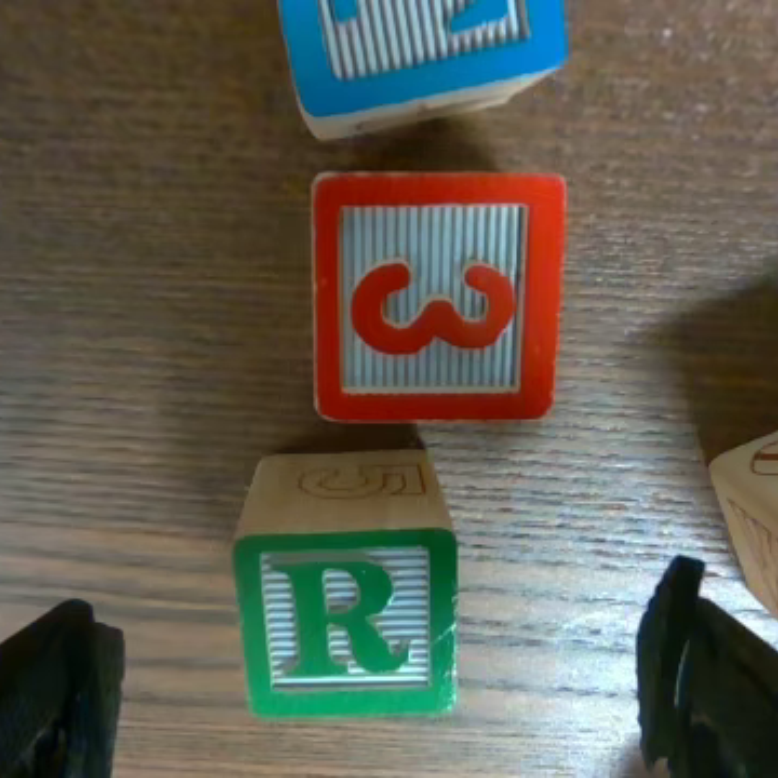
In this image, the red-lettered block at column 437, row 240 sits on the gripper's right.
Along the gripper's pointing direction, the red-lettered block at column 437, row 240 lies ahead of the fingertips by 1.1 centimeters.
